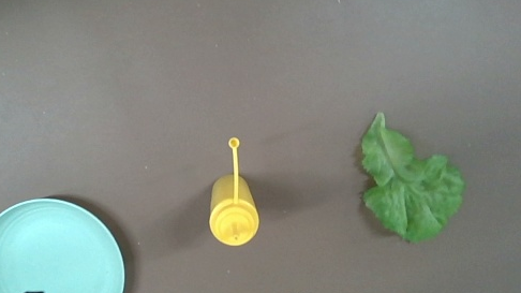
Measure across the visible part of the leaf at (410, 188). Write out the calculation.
True size ≈ 13.7 cm
Edge pixels: (364, 156), (450, 216)
Size in pixels = √((450 - 364)² + (216 - 156)²) = 105 px
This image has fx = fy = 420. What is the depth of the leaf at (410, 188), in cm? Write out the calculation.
Distance from the camera = focal length · true size / size in pixels = 420 · 13.7 / 105 = 54.8 cm
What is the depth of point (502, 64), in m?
0.51
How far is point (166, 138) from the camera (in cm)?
53.8
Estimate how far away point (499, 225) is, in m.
0.53
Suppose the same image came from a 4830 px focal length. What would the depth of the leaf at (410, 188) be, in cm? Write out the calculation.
Distance from the camera = focal length · true size / size in pixels = 4830 · 13.7 / 105 = 630.2 cm
